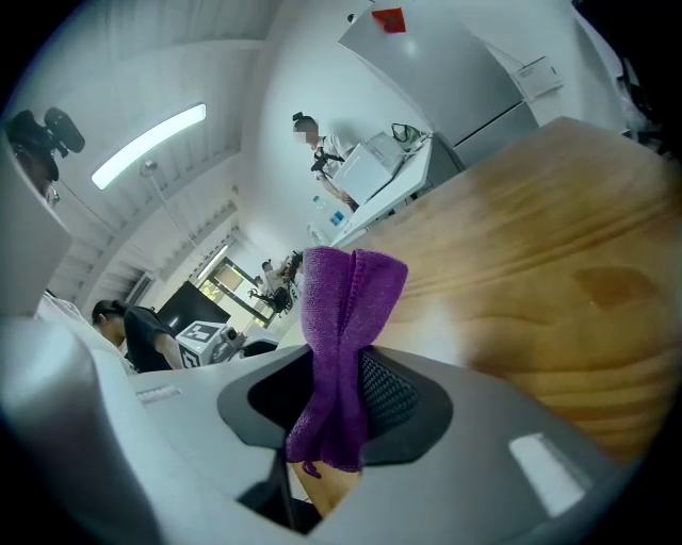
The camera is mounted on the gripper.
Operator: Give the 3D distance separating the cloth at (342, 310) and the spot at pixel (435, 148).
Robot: Just about 136.5 centimetres.
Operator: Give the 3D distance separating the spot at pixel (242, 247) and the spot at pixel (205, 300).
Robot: Just about 324.8 centimetres.
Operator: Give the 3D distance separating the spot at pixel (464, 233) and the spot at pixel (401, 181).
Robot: Just about 55.9 centimetres.
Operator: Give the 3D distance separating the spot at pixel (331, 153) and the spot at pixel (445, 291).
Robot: Just about 153.6 centimetres.
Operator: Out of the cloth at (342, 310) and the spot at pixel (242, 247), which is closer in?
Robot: Closer: the cloth at (342, 310)
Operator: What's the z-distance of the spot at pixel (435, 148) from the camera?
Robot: 88.2 centimetres.
